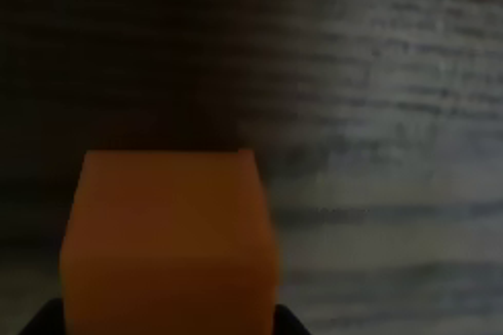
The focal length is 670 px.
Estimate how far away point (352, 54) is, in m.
0.098
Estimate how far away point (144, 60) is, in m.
0.098
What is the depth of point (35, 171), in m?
0.105
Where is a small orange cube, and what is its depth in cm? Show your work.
Pixel: (169, 247)
Edge pixels: (62, 282), (276, 282)
Size in the image = 276 − 62 = 214 px
Real size ≈ 2.5 cm
Depth = focal length × real size / size in the image = 670 × 2.5 / 214 = 7.8 cm
